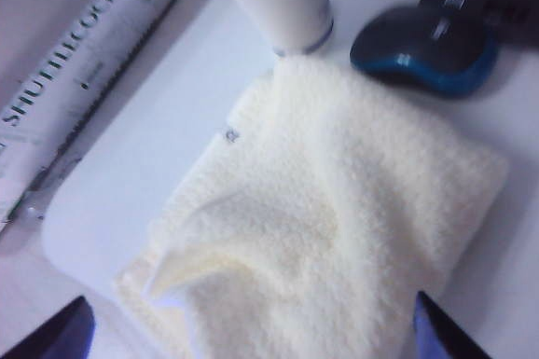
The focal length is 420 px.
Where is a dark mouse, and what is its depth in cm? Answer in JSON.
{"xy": [429, 51], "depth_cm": 26.7}
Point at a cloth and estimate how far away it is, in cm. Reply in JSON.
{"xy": [336, 219], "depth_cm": 22.0}
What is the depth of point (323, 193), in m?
0.227
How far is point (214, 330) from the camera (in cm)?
21.1
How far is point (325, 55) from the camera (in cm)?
33.1
